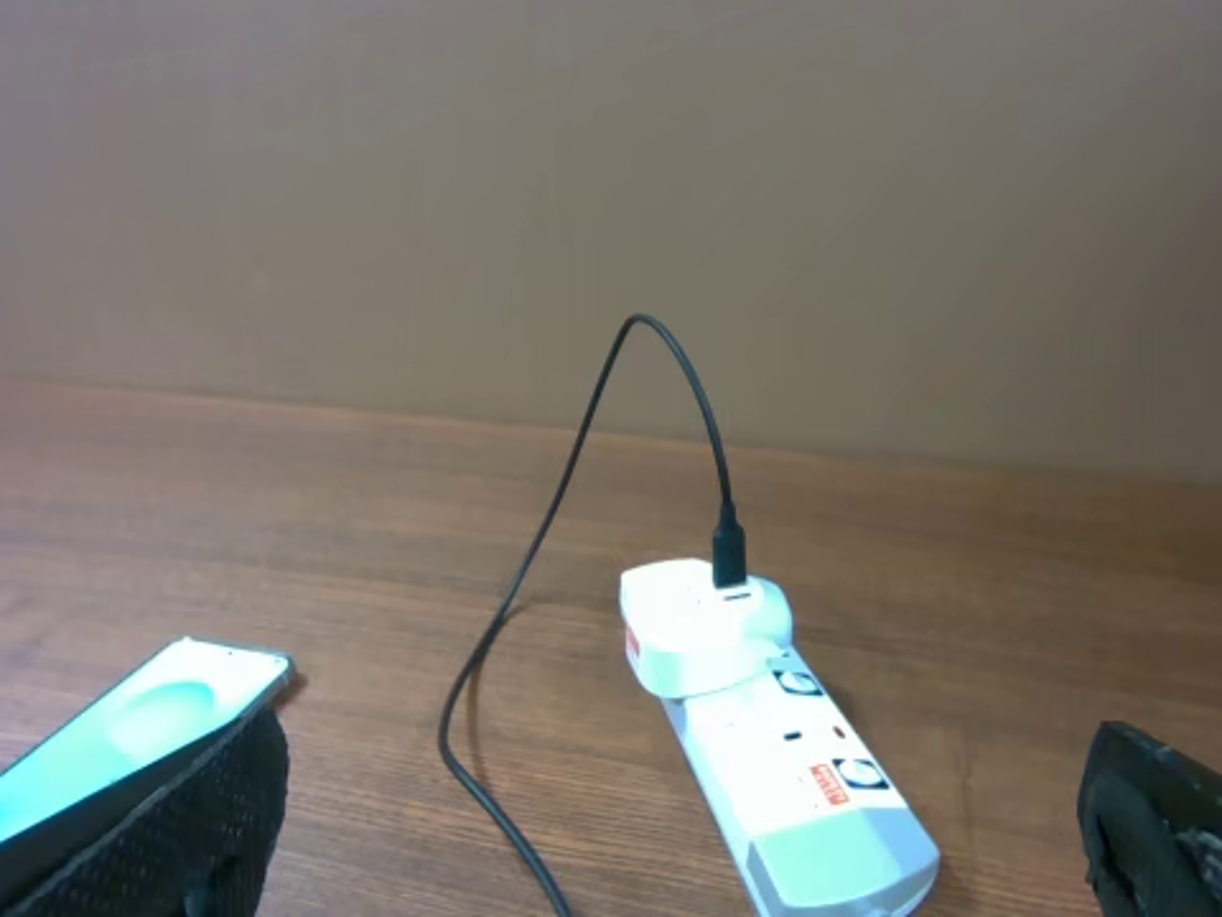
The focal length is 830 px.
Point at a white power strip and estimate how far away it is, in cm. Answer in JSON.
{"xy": [836, 854], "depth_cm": 27.8}
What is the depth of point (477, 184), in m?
0.605
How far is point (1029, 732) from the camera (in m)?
0.369
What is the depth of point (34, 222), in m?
0.679
